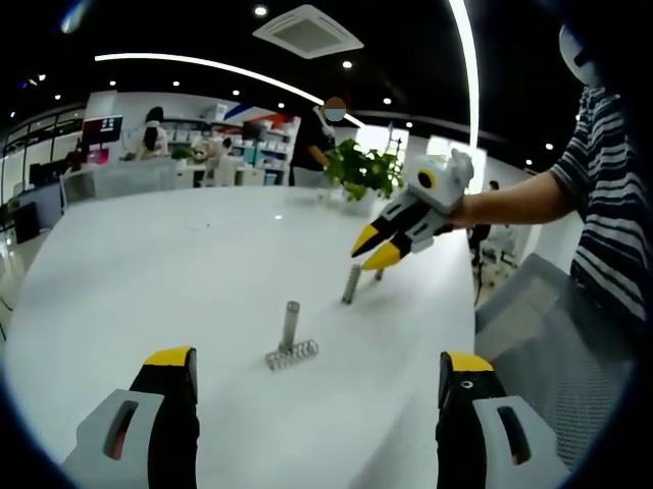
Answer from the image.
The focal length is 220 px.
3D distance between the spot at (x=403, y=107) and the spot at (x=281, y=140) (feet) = 9.8
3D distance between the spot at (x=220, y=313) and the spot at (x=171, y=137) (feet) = 17.1
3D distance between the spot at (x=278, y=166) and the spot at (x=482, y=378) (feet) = 17.6
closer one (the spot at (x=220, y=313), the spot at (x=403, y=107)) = spot at (x=220, y=313)
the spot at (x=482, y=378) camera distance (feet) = 0.2
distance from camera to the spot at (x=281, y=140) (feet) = 15.6
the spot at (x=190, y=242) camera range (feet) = 1.2
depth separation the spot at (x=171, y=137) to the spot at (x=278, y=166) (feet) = 4.8
